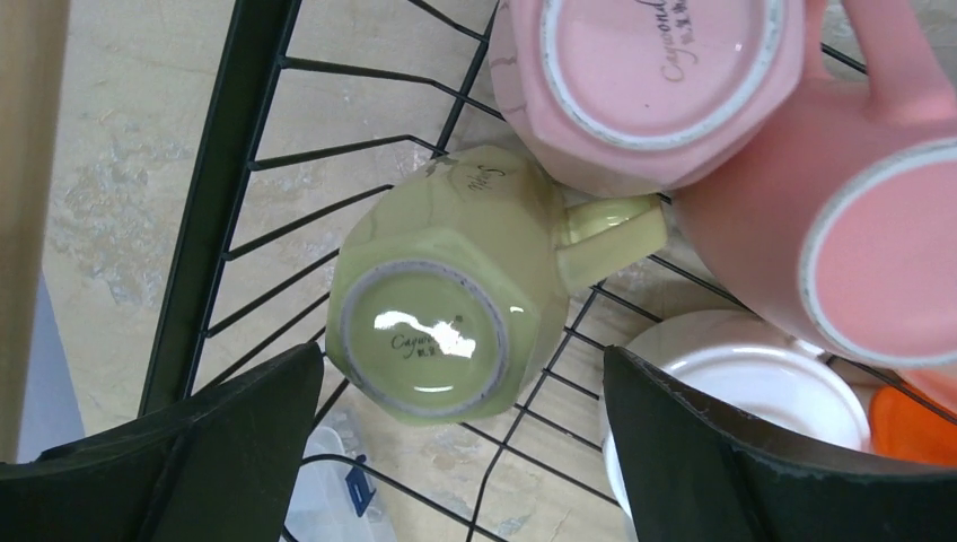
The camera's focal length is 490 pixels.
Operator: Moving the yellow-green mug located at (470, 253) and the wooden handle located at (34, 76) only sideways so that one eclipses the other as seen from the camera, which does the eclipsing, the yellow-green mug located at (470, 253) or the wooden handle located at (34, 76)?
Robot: the wooden handle
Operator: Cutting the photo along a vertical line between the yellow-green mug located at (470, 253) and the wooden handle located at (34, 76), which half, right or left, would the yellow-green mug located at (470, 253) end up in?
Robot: right
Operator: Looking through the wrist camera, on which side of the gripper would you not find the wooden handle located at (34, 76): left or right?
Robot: right
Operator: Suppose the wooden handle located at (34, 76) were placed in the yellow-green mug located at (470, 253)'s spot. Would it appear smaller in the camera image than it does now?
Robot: yes
